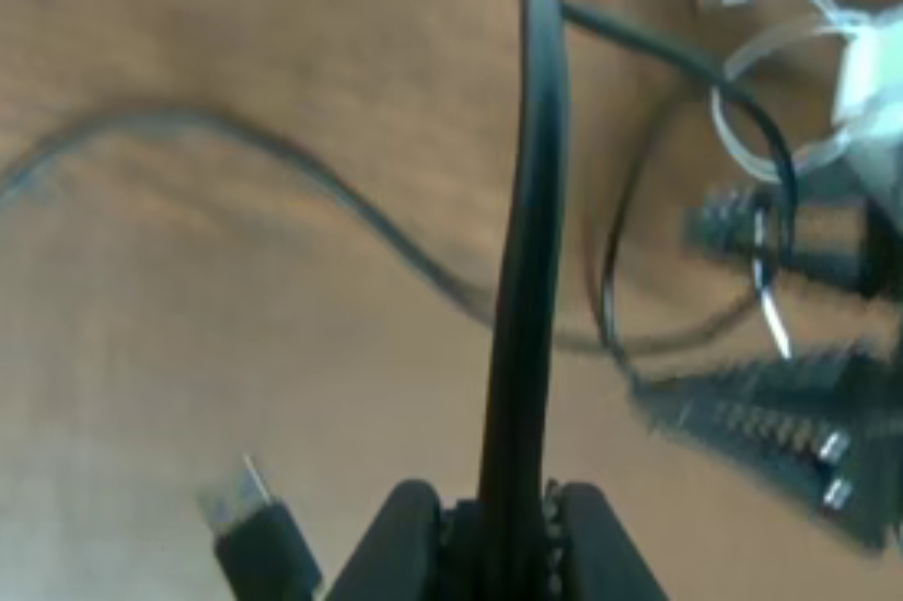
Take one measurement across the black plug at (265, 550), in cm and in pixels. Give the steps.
Real size ≈ 2.8 cm
Endpoints: (225, 570), (299, 534)
Size in the image = √((299 - 225)² + (570 - 534)²) = 82 px
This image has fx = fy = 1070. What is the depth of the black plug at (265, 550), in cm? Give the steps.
Distance = focal length · real size / size in the image = 1070 · 2.8 / 82 = 36.5 cm
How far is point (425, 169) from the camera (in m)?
0.44
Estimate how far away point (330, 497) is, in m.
0.40
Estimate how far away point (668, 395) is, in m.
0.31
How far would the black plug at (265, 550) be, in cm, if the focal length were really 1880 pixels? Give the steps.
Distance = focal length · real size / size in the image = 1880 · 2.8 / 82 = 64.2 cm
